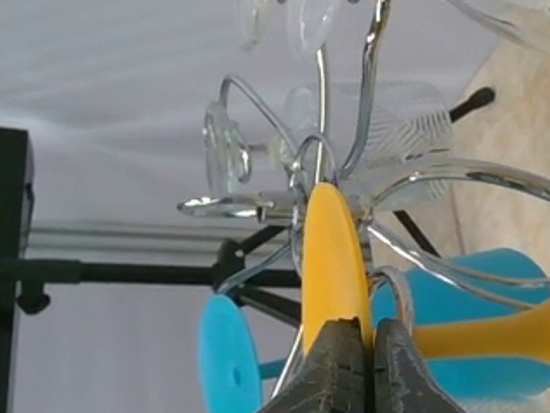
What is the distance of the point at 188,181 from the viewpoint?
0.954 meters

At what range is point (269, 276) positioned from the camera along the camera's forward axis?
0.720m

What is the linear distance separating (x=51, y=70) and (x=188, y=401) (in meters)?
0.425

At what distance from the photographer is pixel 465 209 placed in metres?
0.807

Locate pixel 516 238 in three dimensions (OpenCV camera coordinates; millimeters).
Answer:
(235, 31, 706)

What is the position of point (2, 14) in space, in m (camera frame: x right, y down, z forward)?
(-0.235, -0.168, 0.705)

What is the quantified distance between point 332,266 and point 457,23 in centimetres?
63.9

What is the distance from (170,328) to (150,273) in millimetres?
310

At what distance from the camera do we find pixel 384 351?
12.0 cm

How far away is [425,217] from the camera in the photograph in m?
0.873

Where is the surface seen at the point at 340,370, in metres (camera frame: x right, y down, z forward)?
(0.010, 0.024, 0.109)

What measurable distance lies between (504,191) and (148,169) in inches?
16.67

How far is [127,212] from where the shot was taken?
100.0cm

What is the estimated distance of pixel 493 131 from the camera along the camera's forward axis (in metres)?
0.759

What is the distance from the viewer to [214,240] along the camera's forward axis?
3.454 feet

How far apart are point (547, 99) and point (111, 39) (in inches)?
16.22

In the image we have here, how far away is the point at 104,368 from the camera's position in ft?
3.090
